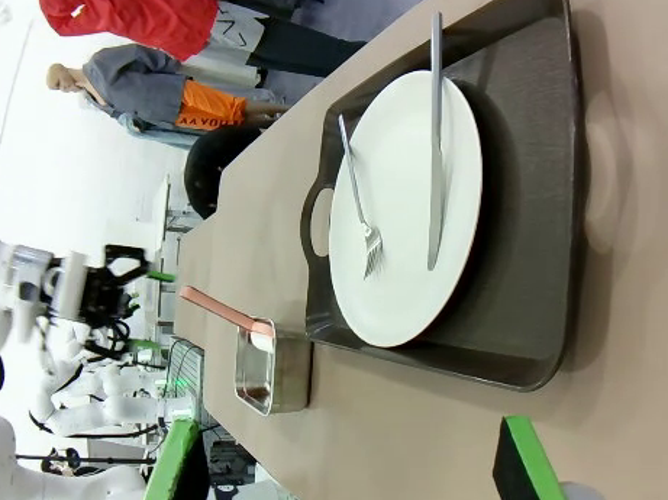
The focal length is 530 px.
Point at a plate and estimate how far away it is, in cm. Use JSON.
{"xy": [387, 307], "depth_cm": 48.2}
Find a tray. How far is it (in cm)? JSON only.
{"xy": [500, 334], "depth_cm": 37.6}
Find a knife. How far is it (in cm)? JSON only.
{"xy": [436, 203], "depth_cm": 42.8}
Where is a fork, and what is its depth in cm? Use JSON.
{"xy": [371, 235], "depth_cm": 52.4}
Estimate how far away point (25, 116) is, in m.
4.03
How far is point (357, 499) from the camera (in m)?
0.54
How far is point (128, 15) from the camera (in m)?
1.92
